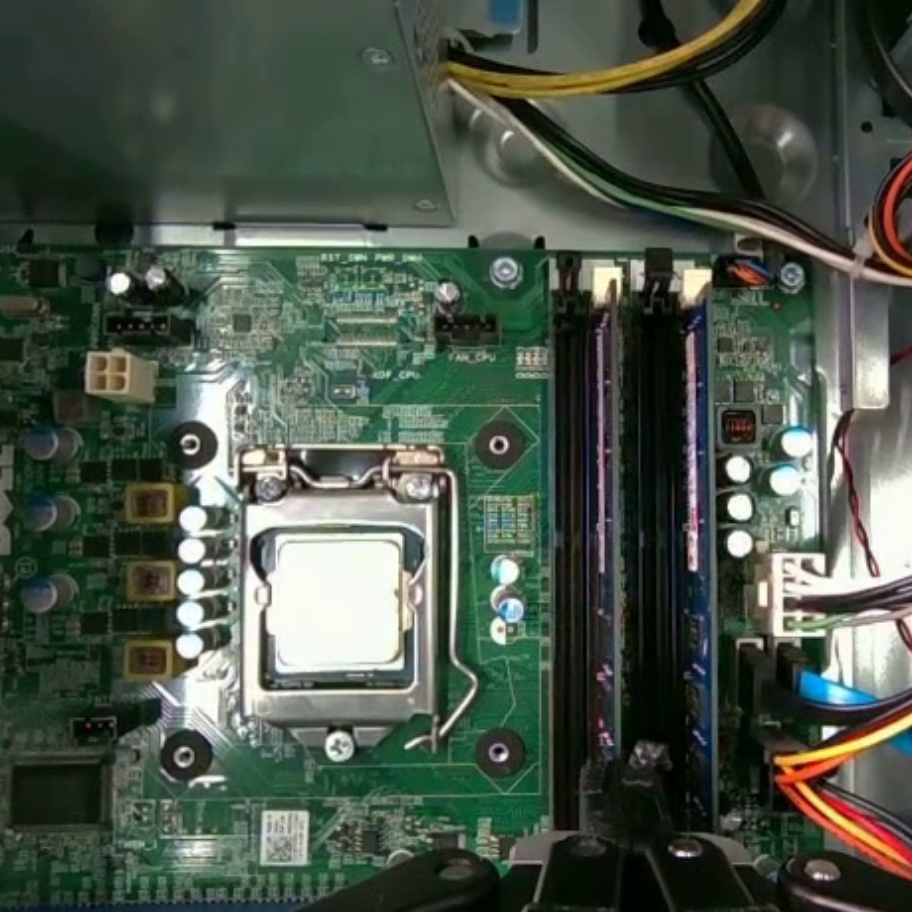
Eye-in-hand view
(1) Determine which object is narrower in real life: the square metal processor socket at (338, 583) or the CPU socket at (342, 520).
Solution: square metal processor socket
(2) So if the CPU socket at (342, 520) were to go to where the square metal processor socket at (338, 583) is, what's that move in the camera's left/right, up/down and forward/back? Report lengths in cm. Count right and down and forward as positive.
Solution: [-0.1, 1.5, -0.1]
